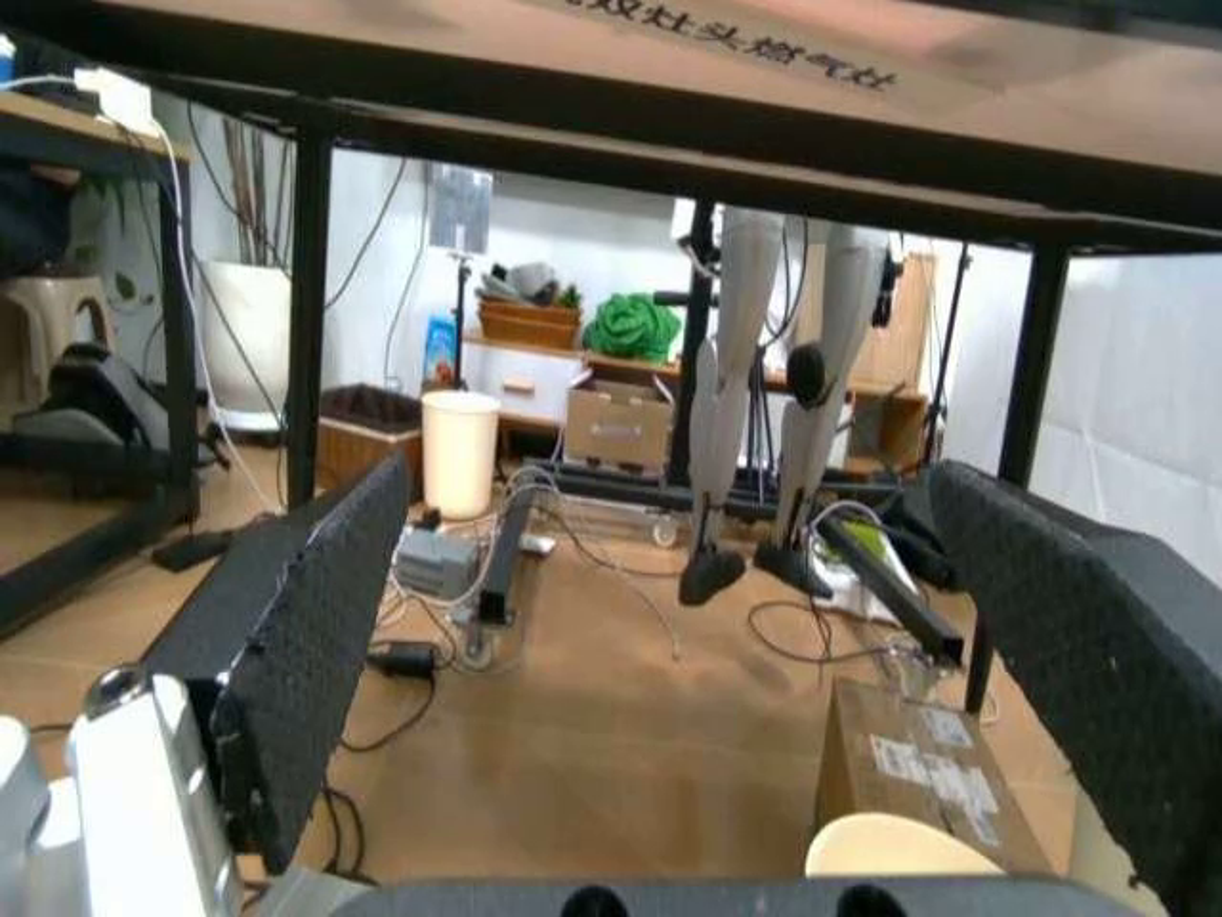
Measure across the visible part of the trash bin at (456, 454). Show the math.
Physical span: about 21.4 cm
Edges: (424, 454), (493, 454)
Span in the image = 493 - 424 = 69 px
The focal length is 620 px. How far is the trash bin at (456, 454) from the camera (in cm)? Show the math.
Distance = focal length * physical span / span in the image = 620 * 21.4 / 69 = 192.3 cm
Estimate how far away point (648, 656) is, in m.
1.449
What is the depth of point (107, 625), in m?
1.252
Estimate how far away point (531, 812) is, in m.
0.998
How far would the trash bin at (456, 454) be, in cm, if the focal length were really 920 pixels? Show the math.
Distance = focal length * physical span / span in the image = 920 * 21.4 / 69 = 285.3 cm
